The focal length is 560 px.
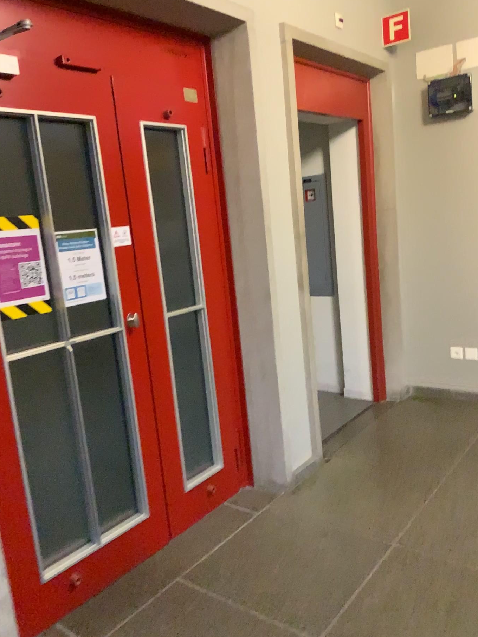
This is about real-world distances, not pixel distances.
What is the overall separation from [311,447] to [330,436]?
49cm

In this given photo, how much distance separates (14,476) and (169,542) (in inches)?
36.1

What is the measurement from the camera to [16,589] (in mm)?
2051

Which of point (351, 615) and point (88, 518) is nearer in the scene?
point (351, 615)

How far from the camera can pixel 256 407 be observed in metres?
3.02

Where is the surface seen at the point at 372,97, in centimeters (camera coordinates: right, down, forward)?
(94, -156, 389)

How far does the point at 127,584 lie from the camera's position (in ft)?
7.84

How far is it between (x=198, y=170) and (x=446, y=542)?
2.08 meters

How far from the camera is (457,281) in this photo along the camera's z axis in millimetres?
4037

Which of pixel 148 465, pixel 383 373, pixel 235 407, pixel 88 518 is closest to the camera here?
pixel 88 518

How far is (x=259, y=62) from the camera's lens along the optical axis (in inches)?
108

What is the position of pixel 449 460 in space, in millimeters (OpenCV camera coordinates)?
(1217, 823, 3241)

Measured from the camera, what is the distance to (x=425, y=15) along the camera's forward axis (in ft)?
12.5

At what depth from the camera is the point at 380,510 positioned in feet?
9.13

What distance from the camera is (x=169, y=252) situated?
309 cm

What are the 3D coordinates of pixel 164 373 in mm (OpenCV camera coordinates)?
(-339, 250, 2540)

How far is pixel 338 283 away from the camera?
4362 millimetres

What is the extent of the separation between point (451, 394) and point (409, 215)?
139cm

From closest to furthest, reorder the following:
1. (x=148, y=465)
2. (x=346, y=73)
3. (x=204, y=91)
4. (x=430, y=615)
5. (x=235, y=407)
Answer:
(x=430, y=615) < (x=148, y=465) < (x=204, y=91) < (x=235, y=407) < (x=346, y=73)

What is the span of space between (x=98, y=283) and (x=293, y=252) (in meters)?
1.18

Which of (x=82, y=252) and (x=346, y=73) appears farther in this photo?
(x=346, y=73)

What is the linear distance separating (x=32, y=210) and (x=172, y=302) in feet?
3.97
